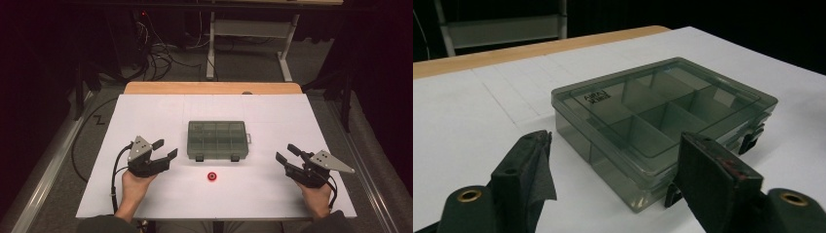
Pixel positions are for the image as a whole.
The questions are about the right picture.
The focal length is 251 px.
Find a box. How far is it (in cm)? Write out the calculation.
Pixel: (666, 109)
Opposite edges: (580, 155), (776, 104)
Span in the image = √((776 - 580)² + (155 - 104)²) = 203 px
Actual span ≈ 20.6 cm
Distance = focal length · actual span / span in the image = 251 · 20.6 / 203 = 25.5 cm
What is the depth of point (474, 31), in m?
1.496
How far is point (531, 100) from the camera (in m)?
0.314
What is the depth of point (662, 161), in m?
0.177
